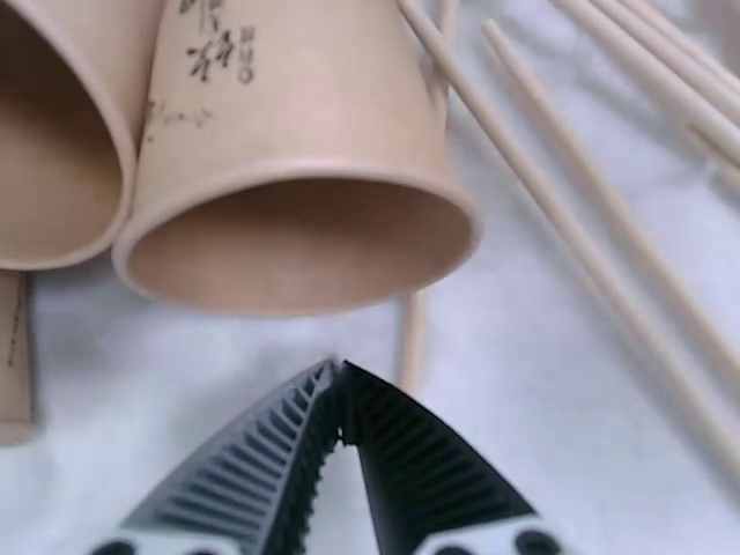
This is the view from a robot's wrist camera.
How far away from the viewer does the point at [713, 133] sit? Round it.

14 centimeters

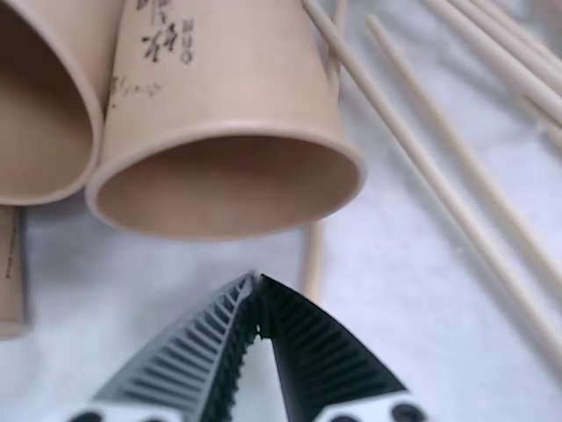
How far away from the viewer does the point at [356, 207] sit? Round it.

14 centimeters

